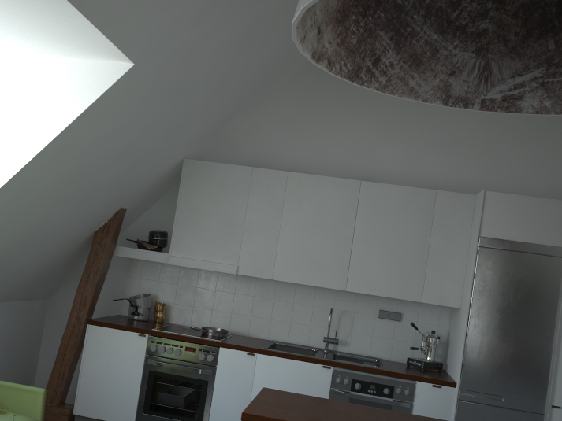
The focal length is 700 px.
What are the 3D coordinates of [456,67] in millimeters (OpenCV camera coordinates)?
(351, -287, 1431)

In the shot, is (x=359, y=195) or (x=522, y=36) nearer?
(x=522, y=36)

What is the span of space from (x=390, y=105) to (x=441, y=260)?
58.4 inches

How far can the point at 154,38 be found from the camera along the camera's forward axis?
3843mm

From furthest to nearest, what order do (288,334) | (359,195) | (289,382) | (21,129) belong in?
(288,334), (359,195), (289,382), (21,129)

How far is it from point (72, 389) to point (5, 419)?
237cm

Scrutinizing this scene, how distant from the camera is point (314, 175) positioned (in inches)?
227

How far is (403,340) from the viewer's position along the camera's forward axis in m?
6.02

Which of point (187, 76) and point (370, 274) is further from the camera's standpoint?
point (370, 274)

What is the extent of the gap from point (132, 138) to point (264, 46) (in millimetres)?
1210

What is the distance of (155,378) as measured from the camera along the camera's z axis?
18.0 ft

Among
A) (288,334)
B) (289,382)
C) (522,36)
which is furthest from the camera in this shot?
(288,334)

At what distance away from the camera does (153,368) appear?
18.0 ft

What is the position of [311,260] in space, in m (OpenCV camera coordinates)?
(0.25, 0.41, 5.71)

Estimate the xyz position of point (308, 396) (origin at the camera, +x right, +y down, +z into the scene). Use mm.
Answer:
(145, 989, 3699)

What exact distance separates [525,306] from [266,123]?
105 inches

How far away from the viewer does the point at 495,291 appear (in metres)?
5.23

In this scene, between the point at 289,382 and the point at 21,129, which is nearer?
the point at 21,129

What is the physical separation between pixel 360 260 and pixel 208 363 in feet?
4.82

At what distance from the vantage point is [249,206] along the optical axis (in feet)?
19.1

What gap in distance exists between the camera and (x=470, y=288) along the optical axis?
5.27 meters

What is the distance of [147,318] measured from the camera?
20.0 ft

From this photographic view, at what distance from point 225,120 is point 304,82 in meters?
0.90
